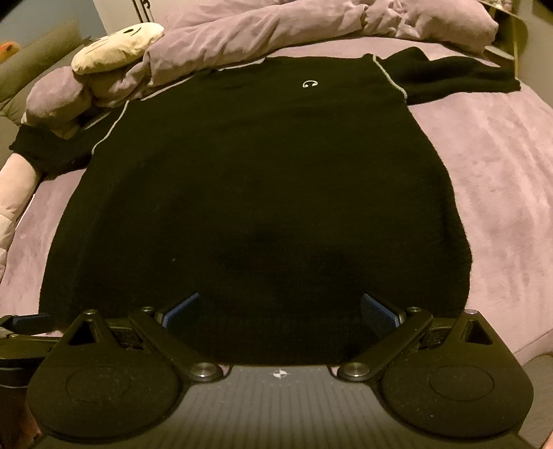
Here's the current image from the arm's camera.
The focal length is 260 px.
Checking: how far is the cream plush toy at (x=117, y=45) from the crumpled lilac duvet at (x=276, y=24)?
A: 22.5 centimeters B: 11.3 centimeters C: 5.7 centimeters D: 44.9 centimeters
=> D
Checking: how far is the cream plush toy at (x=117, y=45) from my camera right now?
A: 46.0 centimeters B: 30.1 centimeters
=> A
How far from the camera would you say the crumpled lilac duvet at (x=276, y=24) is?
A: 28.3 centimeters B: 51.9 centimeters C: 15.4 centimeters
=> B
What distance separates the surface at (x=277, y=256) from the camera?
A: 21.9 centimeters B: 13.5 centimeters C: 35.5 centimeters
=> A
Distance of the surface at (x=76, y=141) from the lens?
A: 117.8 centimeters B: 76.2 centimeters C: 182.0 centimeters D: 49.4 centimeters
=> D
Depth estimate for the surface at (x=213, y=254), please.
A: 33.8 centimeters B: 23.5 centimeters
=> B
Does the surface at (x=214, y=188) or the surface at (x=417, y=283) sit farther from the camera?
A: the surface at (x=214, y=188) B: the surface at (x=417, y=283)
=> A
